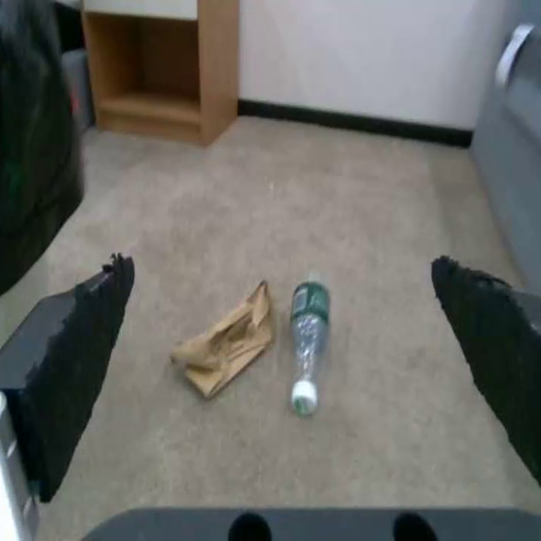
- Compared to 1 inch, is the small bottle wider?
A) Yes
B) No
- A
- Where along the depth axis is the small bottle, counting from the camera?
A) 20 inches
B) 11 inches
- A
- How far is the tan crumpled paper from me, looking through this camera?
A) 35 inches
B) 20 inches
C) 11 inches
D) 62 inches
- B
